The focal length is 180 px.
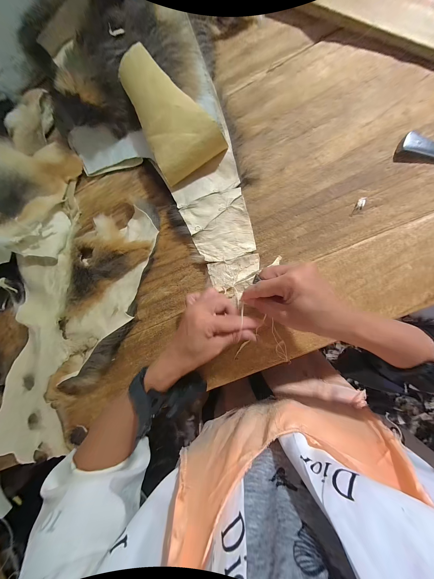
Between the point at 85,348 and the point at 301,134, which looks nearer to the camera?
the point at 301,134

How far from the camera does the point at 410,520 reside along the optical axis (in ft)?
0.364

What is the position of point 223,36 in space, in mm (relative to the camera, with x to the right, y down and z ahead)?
(11, -419, 302)

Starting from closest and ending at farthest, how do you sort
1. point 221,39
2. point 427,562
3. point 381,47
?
1. point 427,562
2. point 381,47
3. point 221,39

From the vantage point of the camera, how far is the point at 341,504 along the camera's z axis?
0.416 feet

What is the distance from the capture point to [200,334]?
0.209 metres

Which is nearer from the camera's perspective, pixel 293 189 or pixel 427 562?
pixel 427 562

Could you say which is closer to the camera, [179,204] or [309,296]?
[309,296]

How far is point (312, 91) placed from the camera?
27.8 cm

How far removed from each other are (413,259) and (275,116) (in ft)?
0.960

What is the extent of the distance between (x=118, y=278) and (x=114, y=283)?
0.039 feet

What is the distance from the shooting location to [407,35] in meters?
0.246

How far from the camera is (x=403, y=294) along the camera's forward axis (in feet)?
0.808

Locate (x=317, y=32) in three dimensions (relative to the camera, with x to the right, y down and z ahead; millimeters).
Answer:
(156, -399, 284)

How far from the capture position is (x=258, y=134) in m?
0.292

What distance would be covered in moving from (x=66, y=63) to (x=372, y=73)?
0.466 meters

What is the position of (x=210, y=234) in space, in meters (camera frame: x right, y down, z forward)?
(-0.011, -0.087, 0.289)

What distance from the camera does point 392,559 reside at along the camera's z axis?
0.333ft

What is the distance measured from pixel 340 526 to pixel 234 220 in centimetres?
31.4

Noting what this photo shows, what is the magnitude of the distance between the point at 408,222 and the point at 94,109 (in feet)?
1.684

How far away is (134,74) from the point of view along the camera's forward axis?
0.279 m

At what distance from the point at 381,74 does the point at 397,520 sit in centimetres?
48.7

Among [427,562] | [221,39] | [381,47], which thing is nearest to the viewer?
[427,562]
